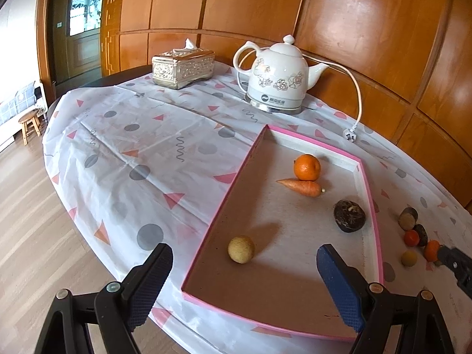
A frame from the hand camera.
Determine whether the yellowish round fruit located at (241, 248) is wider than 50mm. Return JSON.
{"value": false}
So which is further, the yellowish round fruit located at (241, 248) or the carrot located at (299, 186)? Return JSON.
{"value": "carrot"}
